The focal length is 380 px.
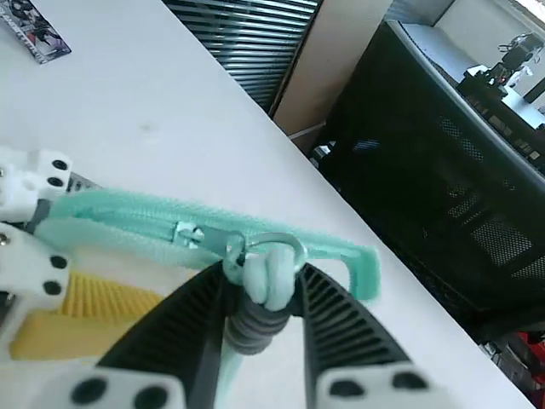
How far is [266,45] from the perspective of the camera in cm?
103.9

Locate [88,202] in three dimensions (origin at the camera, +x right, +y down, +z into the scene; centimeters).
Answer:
(-6.7, -0.1, 13.4)

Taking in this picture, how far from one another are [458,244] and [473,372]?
18.8 cm

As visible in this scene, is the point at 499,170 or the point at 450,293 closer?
the point at 499,170

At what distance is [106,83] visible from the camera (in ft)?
1.451

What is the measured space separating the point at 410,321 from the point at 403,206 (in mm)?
213

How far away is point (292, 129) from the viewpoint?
124.9 centimetres

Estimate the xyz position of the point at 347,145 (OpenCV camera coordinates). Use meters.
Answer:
(0.113, -0.104, 0.672)

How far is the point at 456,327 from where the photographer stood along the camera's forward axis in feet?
1.550

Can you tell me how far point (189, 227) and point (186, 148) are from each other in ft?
1.096

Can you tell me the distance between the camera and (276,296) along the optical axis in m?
0.110

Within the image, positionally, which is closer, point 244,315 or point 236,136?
point 244,315

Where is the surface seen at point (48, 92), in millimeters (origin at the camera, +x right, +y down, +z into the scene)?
(-238, -114, 392)

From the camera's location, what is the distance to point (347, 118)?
65.4cm

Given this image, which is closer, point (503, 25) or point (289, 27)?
point (289, 27)

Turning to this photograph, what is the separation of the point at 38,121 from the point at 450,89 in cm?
44.2

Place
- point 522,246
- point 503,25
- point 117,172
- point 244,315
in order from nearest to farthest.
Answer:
point 244,315, point 117,172, point 522,246, point 503,25

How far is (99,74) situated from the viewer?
1.459ft

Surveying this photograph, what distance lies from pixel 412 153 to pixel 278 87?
2.444ft

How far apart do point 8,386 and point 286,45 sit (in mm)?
1047

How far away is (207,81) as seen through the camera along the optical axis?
1.785ft

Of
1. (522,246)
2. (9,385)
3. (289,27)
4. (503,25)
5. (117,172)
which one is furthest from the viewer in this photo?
(503,25)

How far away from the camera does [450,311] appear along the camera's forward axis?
0.640 metres
